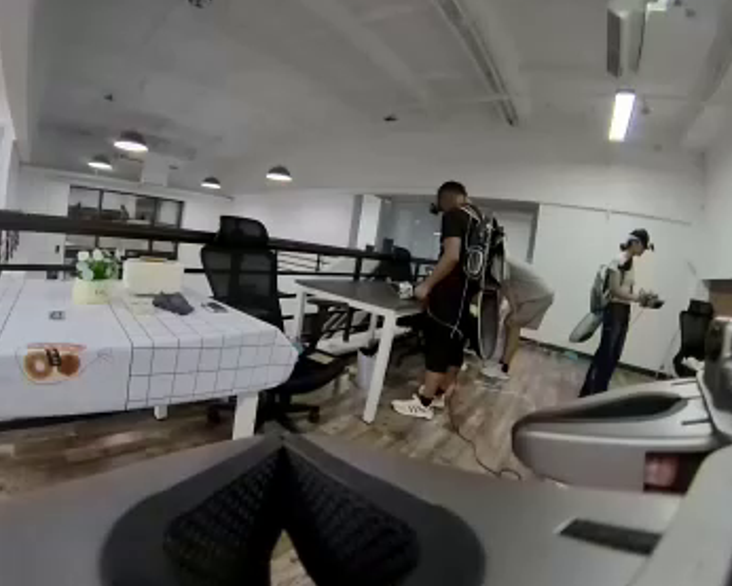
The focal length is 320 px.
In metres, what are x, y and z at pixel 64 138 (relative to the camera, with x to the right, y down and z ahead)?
(-4.971, -2.727, 3.485)

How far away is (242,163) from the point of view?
5212mm

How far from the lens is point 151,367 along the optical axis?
60.6cm

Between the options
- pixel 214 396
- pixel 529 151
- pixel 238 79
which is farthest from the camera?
pixel 529 151

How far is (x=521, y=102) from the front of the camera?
4138 millimetres

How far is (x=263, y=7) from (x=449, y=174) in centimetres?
359.3

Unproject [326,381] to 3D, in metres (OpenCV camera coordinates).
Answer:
(-0.166, 0.405, 1.426)

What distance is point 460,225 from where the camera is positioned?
188.9 cm

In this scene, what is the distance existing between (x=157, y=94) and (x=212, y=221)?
7.467ft

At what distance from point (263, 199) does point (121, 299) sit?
15.937ft

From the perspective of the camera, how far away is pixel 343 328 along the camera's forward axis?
308.2 cm

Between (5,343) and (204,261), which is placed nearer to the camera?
(5,343)

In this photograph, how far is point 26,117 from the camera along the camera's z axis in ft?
6.264

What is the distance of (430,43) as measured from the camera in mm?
3101

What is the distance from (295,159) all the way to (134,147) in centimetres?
283.1

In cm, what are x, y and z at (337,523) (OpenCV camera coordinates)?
(-0.4, 6.3, 7.7)

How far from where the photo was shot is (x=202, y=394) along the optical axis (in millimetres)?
749

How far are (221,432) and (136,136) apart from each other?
451.0cm

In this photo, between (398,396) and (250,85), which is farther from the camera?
(250,85)

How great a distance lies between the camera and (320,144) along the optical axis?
18.217 feet

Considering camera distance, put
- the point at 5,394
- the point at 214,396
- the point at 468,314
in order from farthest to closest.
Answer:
the point at 468,314 → the point at 214,396 → the point at 5,394

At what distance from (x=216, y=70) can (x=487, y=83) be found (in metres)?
3.492

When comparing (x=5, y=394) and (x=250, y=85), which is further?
(x=250, y=85)
